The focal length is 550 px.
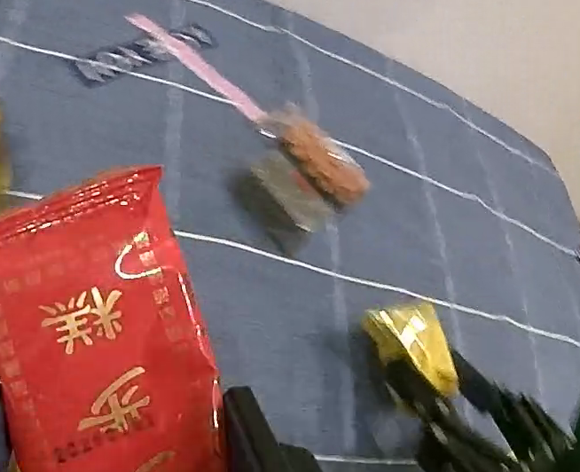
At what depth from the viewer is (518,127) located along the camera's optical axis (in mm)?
699

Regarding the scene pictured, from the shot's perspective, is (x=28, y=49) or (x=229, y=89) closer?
(x=28, y=49)

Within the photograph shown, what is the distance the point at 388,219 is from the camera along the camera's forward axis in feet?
1.453

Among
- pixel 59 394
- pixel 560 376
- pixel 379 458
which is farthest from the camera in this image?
pixel 560 376

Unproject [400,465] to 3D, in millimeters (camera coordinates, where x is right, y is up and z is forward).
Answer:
(81, -147, 336)

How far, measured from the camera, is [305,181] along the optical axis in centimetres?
37.0

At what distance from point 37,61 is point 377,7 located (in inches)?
14.22

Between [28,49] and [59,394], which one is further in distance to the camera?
[28,49]

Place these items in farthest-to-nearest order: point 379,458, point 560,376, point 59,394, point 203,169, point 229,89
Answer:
1. point 560,376
2. point 229,89
3. point 203,169
4. point 379,458
5. point 59,394

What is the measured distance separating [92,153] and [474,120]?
1.584 feet

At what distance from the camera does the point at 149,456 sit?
4.09 inches

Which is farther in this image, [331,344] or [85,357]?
[331,344]

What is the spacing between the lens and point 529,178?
0.655 meters

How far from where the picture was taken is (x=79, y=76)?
34.0cm

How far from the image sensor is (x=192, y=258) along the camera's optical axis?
1.049 feet

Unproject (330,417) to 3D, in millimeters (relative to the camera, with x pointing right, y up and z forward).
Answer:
(29, -108, 322)

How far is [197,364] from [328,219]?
295 millimetres

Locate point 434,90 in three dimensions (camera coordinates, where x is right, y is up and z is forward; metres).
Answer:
(0.176, 0.163, 0.608)

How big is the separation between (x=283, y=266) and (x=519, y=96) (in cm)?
47.4

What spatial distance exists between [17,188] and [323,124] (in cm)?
26.2

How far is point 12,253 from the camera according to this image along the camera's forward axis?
0.349ft

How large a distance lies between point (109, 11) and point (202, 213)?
0.190m

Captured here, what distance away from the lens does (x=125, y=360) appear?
108mm
